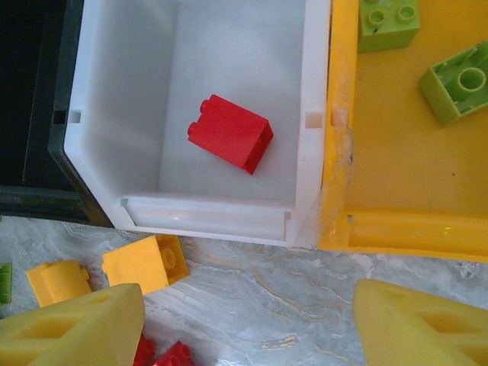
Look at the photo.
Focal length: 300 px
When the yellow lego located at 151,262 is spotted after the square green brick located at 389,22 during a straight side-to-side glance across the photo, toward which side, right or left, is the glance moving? left
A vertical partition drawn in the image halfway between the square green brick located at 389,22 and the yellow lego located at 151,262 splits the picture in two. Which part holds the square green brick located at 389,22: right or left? right
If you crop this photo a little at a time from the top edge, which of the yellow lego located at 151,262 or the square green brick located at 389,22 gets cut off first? the square green brick
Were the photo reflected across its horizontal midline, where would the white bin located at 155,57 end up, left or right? left
